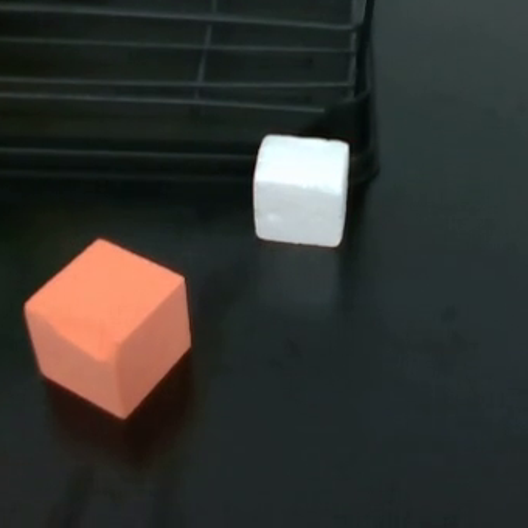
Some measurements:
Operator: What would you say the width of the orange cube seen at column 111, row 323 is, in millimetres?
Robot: Looks like 43 mm.
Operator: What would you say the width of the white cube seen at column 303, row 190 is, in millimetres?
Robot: Looks like 32 mm.
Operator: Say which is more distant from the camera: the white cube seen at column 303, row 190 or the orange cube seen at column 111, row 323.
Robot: I'd go with the white cube.
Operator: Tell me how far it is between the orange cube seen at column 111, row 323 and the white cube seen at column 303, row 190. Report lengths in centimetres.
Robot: ~8.4 cm
